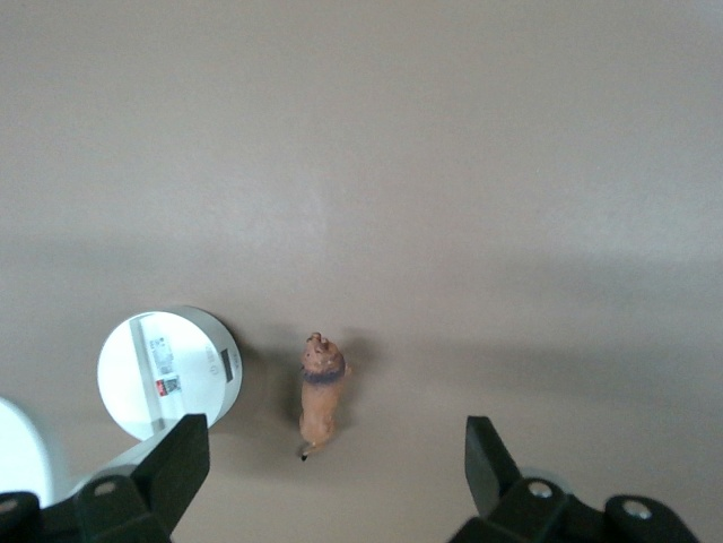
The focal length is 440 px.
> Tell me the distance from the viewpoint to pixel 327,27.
I'd say 37.1 centimeters.
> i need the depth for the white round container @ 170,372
Roughly 37.1 centimeters.
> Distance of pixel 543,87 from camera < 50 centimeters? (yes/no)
Yes
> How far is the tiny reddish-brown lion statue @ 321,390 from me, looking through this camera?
Estimated at 33.1 centimeters.
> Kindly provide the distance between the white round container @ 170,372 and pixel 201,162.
roughly 18.7 centimeters
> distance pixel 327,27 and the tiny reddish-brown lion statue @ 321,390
Around 30.1 centimeters.
